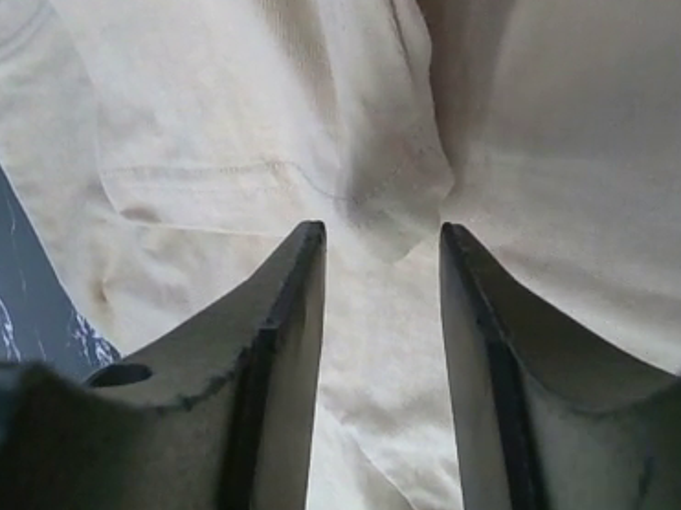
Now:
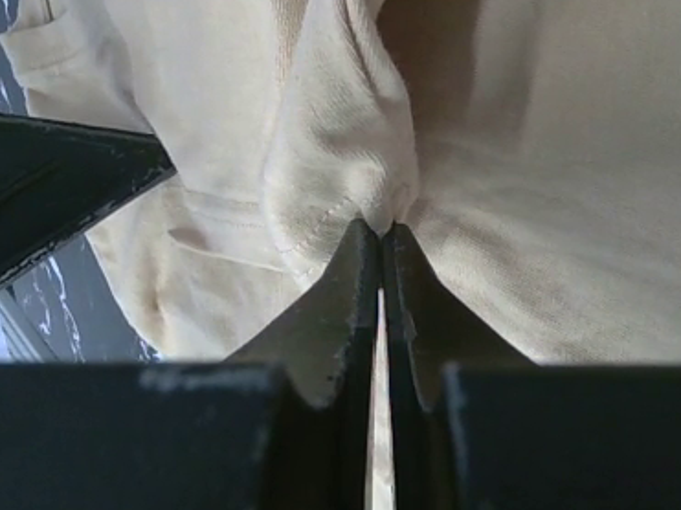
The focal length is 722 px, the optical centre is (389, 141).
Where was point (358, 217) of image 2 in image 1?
moved
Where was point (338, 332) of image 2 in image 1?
on the gripper
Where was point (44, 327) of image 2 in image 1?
out of view
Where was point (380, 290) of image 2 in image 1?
on the gripper
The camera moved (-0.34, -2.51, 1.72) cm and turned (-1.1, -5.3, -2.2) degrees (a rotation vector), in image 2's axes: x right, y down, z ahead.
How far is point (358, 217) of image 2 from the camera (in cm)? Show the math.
In image 1: it moved, so can't triangulate
Depth by eye ≈ 14.8 cm
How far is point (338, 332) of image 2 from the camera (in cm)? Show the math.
In image 1: it moves with the camera, so can't triangulate
Depth by eye ≈ 8.7 cm
